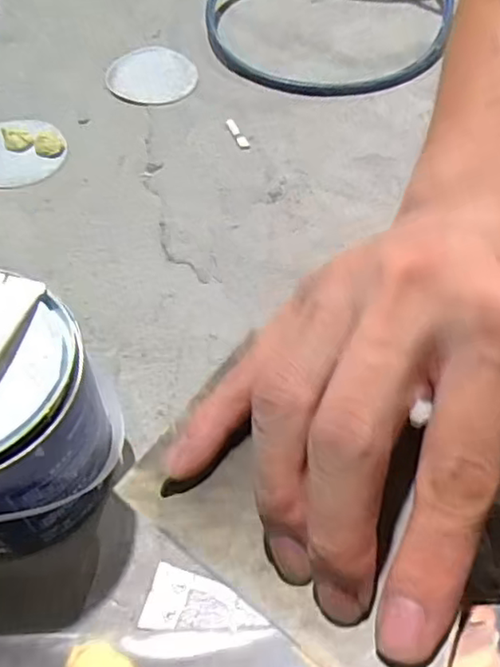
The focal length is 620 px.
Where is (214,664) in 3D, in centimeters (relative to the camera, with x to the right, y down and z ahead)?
(-0.9, 8.6, 15.8)

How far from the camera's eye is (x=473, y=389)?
156 mm

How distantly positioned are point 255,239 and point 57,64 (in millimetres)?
387

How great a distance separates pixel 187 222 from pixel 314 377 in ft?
1.728

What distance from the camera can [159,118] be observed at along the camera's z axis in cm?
77.2

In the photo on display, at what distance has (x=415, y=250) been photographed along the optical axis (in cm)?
17.1

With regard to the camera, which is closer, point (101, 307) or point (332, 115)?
point (101, 307)

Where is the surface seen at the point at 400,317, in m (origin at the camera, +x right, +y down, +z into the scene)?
(0.038, -0.004, 0.159)

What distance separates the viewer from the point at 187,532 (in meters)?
0.192

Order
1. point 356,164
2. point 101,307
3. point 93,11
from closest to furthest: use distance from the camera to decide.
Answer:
point 101,307 < point 356,164 < point 93,11

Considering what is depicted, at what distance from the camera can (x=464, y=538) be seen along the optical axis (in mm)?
151

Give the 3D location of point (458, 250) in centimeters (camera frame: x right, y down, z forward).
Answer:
(5.7, -2.2, 17.1)

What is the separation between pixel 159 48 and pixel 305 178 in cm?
30.5

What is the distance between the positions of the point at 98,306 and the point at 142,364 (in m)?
0.082

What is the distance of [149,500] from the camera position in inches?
7.96

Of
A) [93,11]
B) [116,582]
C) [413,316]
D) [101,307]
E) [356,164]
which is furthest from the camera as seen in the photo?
[93,11]

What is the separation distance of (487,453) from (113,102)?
0.732 meters

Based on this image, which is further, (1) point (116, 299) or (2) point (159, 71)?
(2) point (159, 71)

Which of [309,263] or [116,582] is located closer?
[116,582]

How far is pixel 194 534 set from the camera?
0.626ft

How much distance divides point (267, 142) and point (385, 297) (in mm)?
628

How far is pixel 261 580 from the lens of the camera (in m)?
0.176

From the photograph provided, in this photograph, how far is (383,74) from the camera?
2.738 feet
